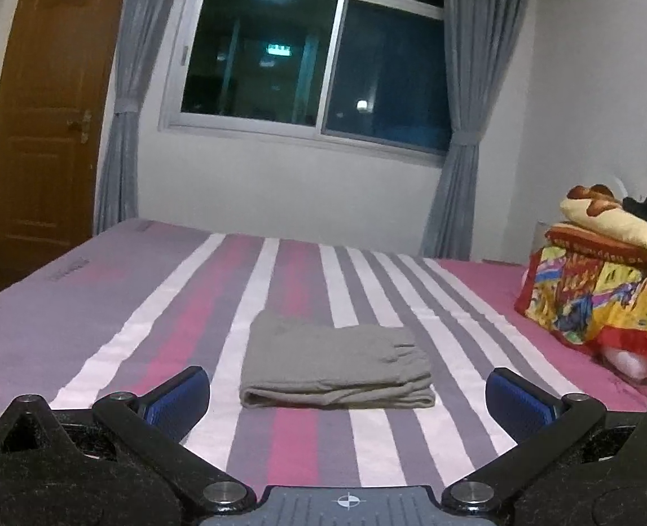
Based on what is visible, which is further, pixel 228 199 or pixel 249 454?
pixel 228 199

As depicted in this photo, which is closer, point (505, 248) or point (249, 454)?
point (249, 454)

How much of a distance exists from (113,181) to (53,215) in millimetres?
518

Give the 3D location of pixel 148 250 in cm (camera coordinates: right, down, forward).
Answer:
(-53.0, -3.6, 118.0)

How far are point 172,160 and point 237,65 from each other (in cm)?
63.1

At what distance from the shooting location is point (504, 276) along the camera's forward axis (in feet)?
5.06

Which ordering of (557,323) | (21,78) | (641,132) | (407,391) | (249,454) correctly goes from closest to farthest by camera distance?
1. (249,454)
2. (407,391)
3. (557,323)
4. (641,132)
5. (21,78)

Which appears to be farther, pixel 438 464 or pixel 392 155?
pixel 392 155

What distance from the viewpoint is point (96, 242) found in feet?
3.85

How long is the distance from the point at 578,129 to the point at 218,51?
194.7 cm

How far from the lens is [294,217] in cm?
227.5

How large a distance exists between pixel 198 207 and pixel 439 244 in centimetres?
136.2

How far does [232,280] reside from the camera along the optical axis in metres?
1.07

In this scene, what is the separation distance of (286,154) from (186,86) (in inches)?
27.26

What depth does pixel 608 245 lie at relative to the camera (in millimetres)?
893

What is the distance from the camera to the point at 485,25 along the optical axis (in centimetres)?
200.2

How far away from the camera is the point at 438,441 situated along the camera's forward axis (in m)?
0.54

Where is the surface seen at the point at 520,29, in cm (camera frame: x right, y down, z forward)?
(120.3, -145.3, 207.6)

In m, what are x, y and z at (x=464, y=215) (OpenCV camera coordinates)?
(0.809, -0.271, 2.294)

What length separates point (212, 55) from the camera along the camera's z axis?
2042 mm

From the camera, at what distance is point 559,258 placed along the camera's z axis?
110.8 centimetres

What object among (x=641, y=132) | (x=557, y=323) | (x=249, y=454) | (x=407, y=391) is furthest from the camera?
(x=641, y=132)

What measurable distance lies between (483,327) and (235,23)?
6.616 feet
